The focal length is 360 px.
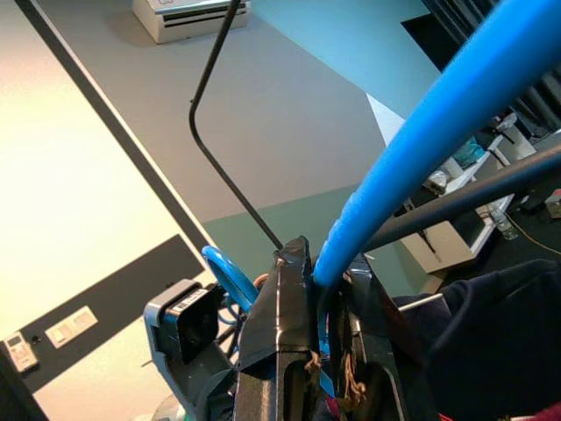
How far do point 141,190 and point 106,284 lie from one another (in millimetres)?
384

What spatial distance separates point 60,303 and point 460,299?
1241 mm

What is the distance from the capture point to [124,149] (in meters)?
1.453

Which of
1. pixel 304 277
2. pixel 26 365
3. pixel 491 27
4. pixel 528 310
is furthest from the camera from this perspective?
pixel 26 365

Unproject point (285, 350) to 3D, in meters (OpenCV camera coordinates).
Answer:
(0.001, 0.025, 0.061)

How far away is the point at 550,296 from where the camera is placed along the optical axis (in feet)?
1.139

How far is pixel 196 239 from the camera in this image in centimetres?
141.2

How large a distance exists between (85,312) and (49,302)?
0.379 ft

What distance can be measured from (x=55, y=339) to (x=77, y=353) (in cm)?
8.0

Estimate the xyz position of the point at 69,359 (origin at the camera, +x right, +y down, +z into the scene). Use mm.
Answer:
(-671, 484, 1114)

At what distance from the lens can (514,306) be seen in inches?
13.56

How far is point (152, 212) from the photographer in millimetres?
1389

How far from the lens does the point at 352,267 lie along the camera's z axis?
0.263 feet

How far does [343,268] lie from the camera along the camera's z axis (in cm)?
7.4

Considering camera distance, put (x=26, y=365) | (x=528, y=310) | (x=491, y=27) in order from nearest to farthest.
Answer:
(x=491, y=27) < (x=528, y=310) < (x=26, y=365)

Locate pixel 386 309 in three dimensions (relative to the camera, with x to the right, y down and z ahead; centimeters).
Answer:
(2.1, 2.1, 7.2)

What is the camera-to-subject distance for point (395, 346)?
6.6cm

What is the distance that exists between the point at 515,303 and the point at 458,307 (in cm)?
5.7

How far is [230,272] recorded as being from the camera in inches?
5.06

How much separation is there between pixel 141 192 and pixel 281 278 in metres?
1.445

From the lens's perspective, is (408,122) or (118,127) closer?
(408,122)

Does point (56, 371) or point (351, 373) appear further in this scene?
point (56, 371)
